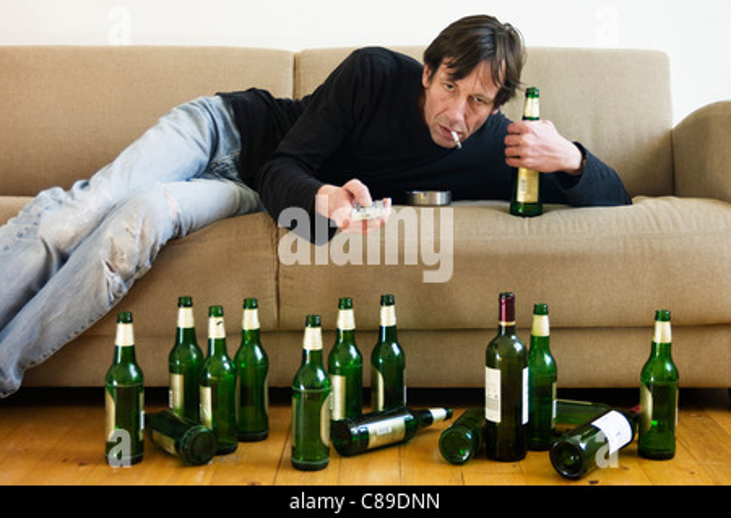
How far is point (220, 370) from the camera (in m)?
1.545
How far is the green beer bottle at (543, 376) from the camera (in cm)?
158.1
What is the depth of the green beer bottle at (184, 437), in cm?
150.1
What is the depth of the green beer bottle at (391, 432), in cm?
157.7
